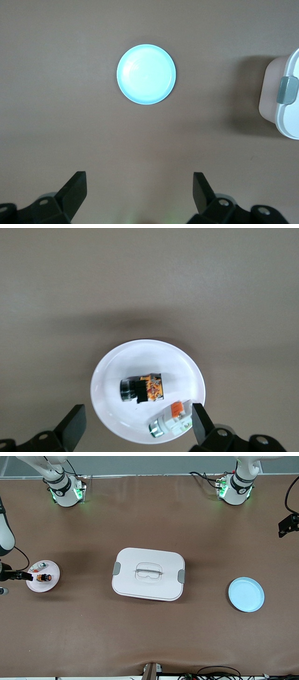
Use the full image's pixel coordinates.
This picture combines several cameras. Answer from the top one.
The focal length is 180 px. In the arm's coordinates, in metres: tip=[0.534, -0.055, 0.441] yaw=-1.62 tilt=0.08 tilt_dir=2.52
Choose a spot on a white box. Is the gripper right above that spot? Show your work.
White box: at (285, 101)
Where the gripper would land: (153, 111)
Error right in the image ≈ 0.317 m
Error up in the image ≈ 0.045 m
Image right, in the arm's axes = (cos(yaw), sin(yaw)) = (cos(-1.62), sin(-1.62)) = (-0.049, -0.999)
Image up, in the arm's axes = (-sin(yaw), cos(yaw)) = (0.999, -0.049)
Move = error right * image right + error up * image up = 0.317 * (-0.049, -0.999) + 0.045 * (0.999, -0.049) = (0.029, -0.319) m
Goal = tip + move = (0.534, -0.055) + (0.029, -0.319) = (0.563, -0.374) m
Distance to move = sqrt(0.029^2 + (-0.319)^2) = 0.320 m
Lined up (within 0.02 m)? 0.320 >= 0.02, so no
